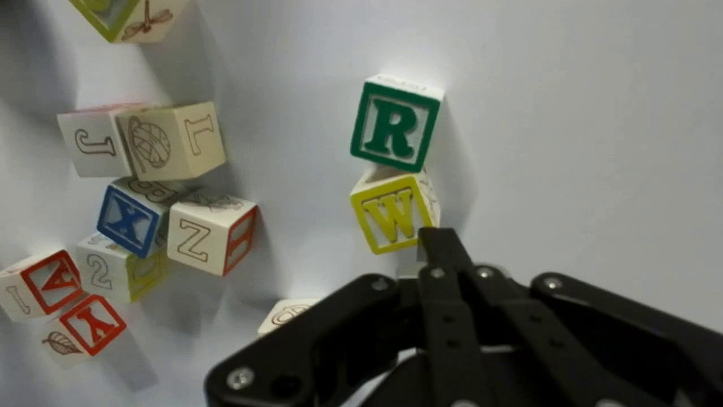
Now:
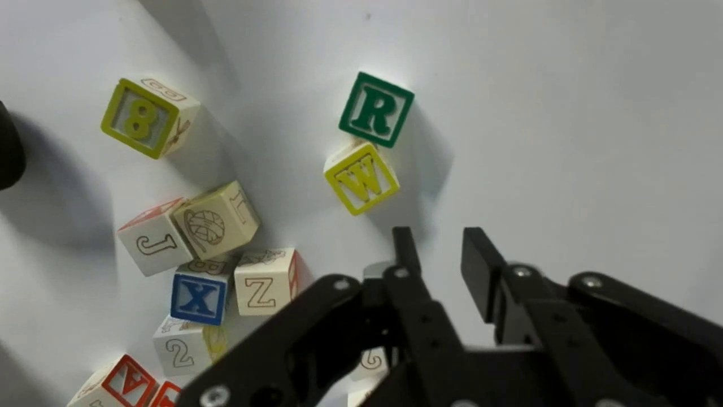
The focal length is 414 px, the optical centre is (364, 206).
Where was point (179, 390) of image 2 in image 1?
[107, 305]
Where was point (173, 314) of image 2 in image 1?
[99, 228]
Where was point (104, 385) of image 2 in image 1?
[23, 274]
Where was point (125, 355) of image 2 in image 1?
[63, 250]
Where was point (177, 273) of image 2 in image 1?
[111, 185]
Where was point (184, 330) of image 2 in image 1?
[110, 250]
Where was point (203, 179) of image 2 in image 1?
[176, 90]
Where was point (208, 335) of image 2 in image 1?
[135, 265]
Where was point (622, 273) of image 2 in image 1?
hidden
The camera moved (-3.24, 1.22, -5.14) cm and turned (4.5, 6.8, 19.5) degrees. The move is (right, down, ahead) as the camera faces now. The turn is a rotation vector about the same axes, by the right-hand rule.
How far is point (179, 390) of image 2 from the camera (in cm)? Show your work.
In image 1: (107, 305)
Lens distortion: small
With the camera's turn undone = (107, 305) rotated by (-4.5, -6.8, -19.5) degrees = (85, 449)
Shift in x = 85 − 179 = -94 px
Pixels from centre = 85 − 364 = -279 px
Depth = (focal length × move right − pixels from centre × move ahead) / shift = (414 × (-3.24) − (-279) × (-5.14)) / (-94) = (-1341.36 − 1434.06) / (-94) = -2775.42 / (-94) = 29.5 cm
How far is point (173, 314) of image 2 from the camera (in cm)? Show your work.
In image 1: (99, 228)
Lens distortion: small
With the camera's turn undone = (99, 228) rotated by (-4.5, -6.8, -19.5) degrees = (51, 369)
Shift in x = 51 − 173 = -122 px
Pixels from centre = 51 − 364 = -313 px
Depth = (focal length × move right − pixels from centre × move ahead) / shift = (414 × (-3.24) − (-313) × (-5.14)) / (-122) = (-1341.36 − 1608.82) / (-122) = -2950.18 / (-122) = 24.2 cm
